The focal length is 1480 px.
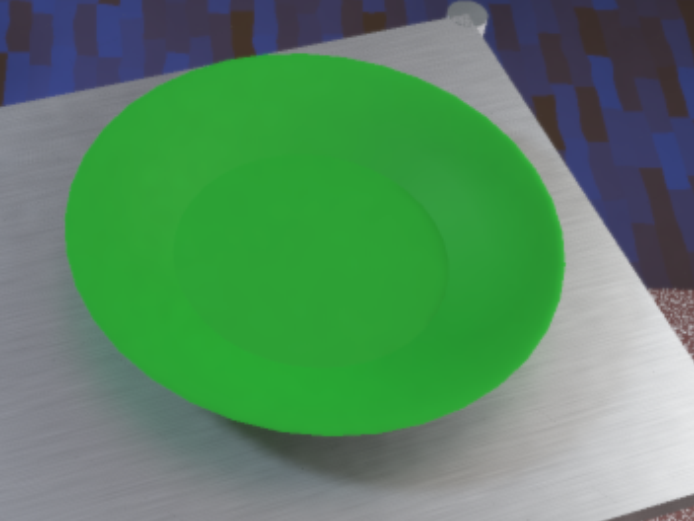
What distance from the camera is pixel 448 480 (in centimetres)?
49.9

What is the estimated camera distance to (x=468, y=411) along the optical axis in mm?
518

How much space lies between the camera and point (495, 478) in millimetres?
502

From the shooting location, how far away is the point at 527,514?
0.49 metres

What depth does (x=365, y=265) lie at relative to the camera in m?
0.55

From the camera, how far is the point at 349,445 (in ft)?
1.65
